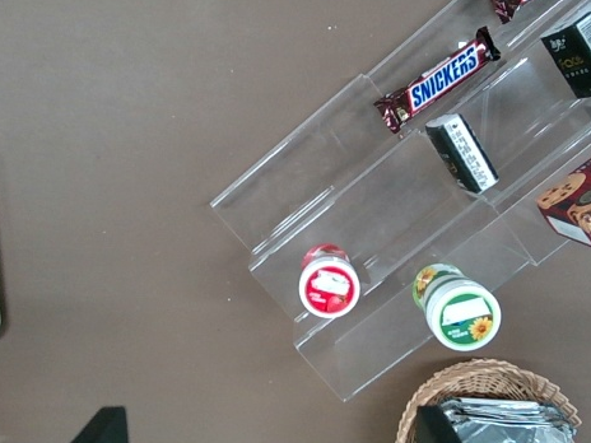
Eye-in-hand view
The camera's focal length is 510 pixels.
Along the camera's viewing axis, pixel [464, 379] is 0.61 m out.
Checking pixel [487, 177] against pixel [29, 77], the farther from the camera turns out to be pixel [29, 77].
From where the picture was taken, pixel [489, 390] is about 0.61 m away.
